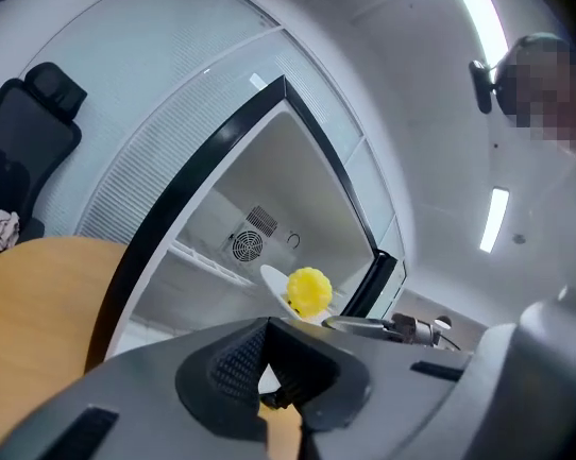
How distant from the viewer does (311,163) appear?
0.675ft

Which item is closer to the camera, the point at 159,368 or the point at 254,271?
the point at 159,368

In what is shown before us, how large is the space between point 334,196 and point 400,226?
2463 mm

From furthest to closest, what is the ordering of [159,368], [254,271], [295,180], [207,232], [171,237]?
[254,271], [207,232], [295,180], [171,237], [159,368]

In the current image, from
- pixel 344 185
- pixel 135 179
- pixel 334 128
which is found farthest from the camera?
pixel 334 128

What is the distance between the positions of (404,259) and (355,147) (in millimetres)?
2467

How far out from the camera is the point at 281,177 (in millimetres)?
279

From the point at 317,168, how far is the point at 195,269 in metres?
0.317

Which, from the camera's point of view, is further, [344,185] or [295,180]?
[295,180]

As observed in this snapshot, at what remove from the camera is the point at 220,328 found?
0.078 meters

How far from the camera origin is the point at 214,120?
66.0 centimetres

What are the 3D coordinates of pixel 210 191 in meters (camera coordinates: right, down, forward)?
(-0.158, -0.082, 0.306)

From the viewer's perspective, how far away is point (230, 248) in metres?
0.355

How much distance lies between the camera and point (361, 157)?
1.366 metres

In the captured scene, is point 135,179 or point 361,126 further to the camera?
point 361,126

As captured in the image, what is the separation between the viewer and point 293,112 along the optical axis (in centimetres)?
15.5

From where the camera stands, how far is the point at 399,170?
1.847m

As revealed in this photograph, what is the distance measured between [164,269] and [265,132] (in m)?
0.319

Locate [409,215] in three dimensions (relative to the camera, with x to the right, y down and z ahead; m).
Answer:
(1.963, -0.262, 2.316)

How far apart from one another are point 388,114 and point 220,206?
87.71 inches

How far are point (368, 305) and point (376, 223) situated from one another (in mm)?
1608

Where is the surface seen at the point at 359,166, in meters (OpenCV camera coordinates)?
(0.648, -0.573, 1.363)

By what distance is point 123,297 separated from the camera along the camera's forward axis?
0.091 meters
